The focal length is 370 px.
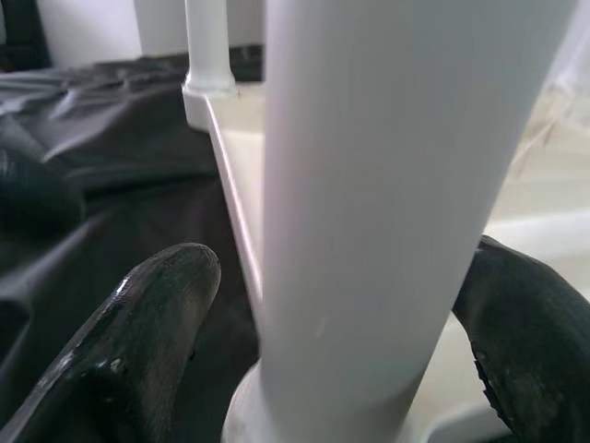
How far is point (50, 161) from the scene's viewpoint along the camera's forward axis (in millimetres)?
279

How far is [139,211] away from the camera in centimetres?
23.4

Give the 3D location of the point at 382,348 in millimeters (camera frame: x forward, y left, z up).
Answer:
(65, -16, -23)

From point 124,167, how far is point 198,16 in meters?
0.145

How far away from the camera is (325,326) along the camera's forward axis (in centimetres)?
6.3

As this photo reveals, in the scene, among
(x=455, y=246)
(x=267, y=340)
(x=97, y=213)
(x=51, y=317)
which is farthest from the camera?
(x=97, y=213)

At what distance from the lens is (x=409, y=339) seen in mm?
65

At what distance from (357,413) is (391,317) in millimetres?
28

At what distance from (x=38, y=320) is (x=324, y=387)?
0.480 feet

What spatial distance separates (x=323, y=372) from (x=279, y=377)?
15mm

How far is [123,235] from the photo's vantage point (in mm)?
212

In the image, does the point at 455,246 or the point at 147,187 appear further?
the point at 147,187

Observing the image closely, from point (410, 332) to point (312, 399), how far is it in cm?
2.7

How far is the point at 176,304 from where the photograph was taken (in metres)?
0.073

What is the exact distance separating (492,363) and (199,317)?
62 mm

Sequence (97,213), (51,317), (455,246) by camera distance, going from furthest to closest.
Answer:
(97,213), (51,317), (455,246)

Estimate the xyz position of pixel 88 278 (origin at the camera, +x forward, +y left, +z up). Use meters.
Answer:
(0.182, 0.101, -0.030)

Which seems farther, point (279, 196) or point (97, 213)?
point (97, 213)

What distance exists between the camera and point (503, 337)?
0.066 metres

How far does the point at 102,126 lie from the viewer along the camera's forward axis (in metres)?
0.347

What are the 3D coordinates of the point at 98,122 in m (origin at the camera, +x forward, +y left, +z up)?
(0.353, 0.187, 0.091)

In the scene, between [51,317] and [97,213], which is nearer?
[51,317]

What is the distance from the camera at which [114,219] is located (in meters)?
0.224
